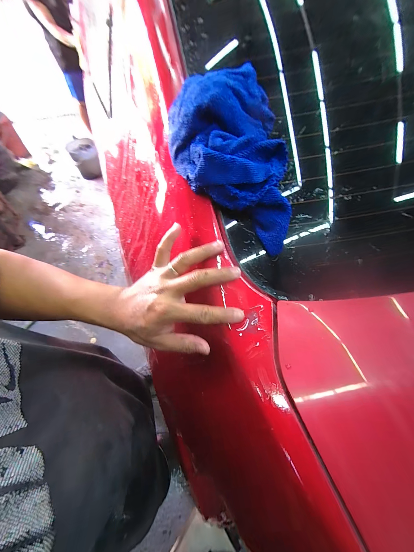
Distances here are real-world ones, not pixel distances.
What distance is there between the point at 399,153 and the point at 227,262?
1.755 m

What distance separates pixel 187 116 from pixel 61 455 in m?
0.402

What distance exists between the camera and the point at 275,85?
875 mm

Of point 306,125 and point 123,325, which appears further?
point 306,125

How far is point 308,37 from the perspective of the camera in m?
1.163

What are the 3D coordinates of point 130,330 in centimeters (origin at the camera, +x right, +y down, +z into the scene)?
(-9.8, 7.2, 26.2)

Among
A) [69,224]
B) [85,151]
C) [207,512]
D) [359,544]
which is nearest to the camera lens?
[359,544]

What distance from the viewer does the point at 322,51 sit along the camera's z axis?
113.7 cm

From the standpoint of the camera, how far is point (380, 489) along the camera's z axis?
0.869 ft

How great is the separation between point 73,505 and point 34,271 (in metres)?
0.285

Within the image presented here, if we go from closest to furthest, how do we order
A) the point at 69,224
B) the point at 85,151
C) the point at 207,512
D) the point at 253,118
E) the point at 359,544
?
the point at 359,544, the point at 253,118, the point at 207,512, the point at 69,224, the point at 85,151

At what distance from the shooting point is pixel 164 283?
25.6 centimetres

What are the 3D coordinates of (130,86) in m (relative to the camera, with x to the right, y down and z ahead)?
(-0.737, -1.804, 2.064)

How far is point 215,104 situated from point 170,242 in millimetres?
159

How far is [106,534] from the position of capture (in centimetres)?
26.8

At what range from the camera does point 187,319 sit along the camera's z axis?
0.238m

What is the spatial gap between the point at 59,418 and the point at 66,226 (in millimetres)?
2225

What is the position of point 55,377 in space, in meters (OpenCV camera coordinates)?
(-0.194, 0.131, 0.255)

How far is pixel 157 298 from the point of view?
24.6 centimetres

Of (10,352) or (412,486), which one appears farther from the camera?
(412,486)

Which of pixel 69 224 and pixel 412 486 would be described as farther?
pixel 69 224

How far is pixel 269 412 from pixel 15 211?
9.520 ft

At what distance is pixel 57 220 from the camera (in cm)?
210.4
